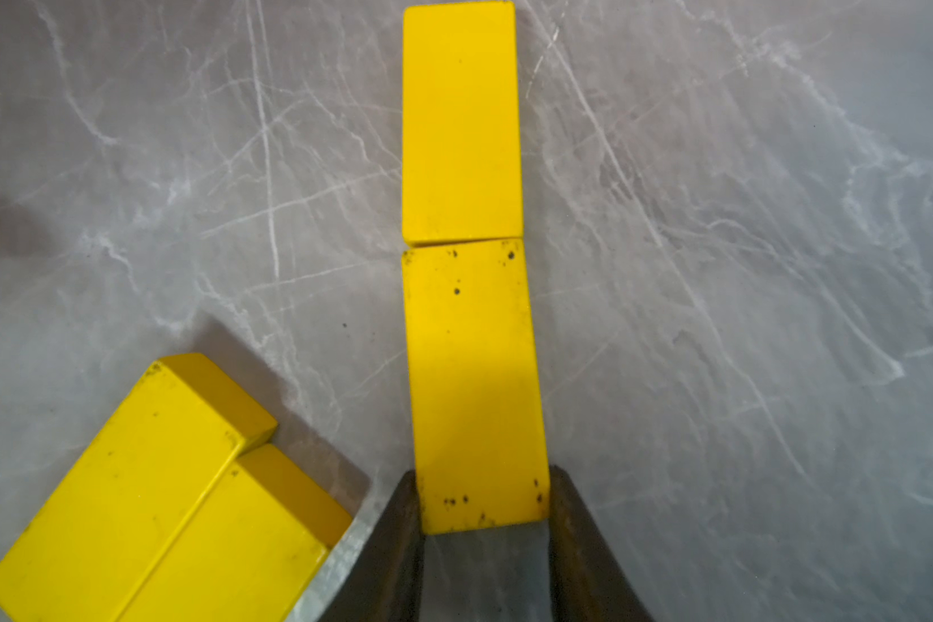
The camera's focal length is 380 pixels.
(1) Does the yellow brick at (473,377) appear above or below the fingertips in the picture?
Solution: above
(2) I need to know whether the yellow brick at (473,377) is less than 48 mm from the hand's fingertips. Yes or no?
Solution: yes
